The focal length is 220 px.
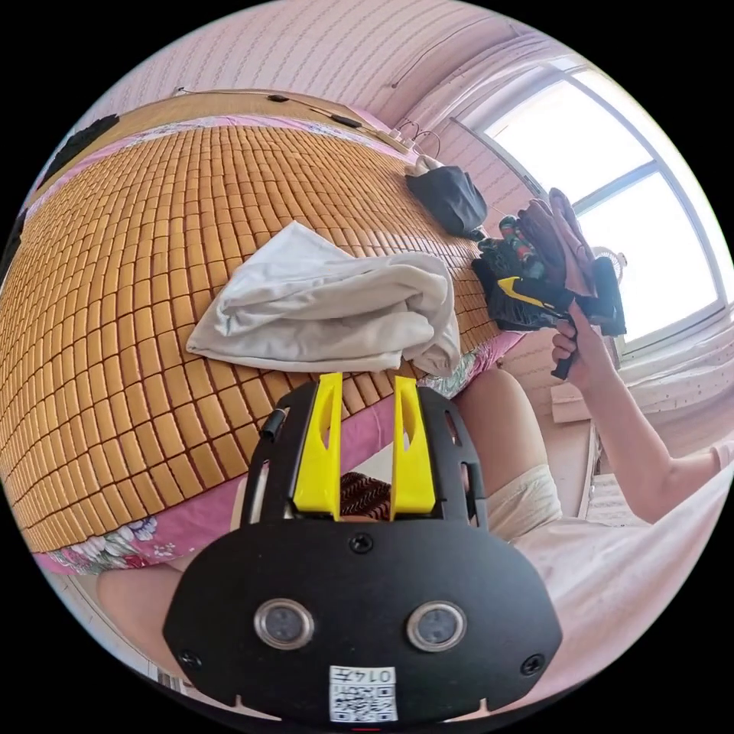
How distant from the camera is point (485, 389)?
0.45m

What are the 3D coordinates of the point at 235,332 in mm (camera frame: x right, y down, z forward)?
(-145, -45, 205)

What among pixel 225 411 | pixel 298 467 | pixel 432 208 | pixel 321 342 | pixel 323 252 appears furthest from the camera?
pixel 432 208

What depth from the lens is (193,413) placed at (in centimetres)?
17.1

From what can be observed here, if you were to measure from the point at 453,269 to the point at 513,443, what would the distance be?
0.45m

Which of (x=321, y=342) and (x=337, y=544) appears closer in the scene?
(x=337, y=544)

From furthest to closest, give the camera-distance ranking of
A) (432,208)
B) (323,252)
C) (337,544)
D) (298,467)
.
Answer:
1. (432,208)
2. (323,252)
3. (298,467)
4. (337,544)

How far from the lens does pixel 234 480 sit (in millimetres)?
175

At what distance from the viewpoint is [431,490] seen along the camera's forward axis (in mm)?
64

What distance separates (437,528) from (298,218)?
16.90 inches

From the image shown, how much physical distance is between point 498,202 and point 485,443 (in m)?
1.75

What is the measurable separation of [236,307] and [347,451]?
21.8 centimetres

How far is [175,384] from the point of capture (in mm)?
167

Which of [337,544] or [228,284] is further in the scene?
[228,284]

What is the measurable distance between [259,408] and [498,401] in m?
0.44

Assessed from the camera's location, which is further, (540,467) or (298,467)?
(540,467)

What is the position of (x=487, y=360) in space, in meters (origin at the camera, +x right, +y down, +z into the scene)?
(0.304, -0.037, 0.505)

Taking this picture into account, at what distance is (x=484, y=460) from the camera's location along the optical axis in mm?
346

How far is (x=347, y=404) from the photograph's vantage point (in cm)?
25.9

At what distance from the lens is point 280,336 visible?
232mm

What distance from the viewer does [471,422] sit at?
415 mm

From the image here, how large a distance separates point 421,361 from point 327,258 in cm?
21.3

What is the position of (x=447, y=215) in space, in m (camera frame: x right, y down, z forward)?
(0.243, -0.491, 0.534)
